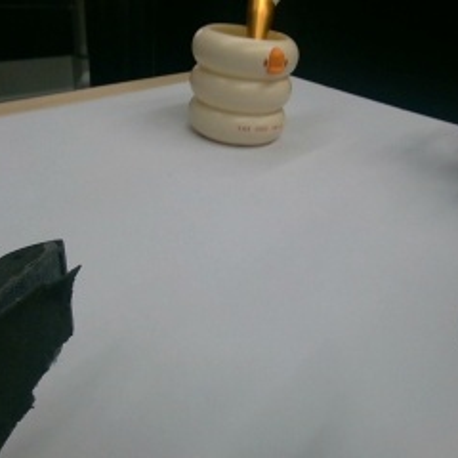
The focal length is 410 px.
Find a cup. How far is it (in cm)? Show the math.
Pixel: (241, 84)
Endpoints: (229, 143), (247, 36)
Size in pixels = √((247 - 229)² + (143 - 36)²) = 109 px
Real size ≈ 9.7 cm
Distance = focal length × real size / size in pixels = 410 × 9.7 / 109 = 36.5 cm
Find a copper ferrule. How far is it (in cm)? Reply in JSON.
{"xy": [256, 23], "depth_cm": 39.5}
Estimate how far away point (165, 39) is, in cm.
169.4
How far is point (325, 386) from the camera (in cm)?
19.0
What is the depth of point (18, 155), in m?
0.346
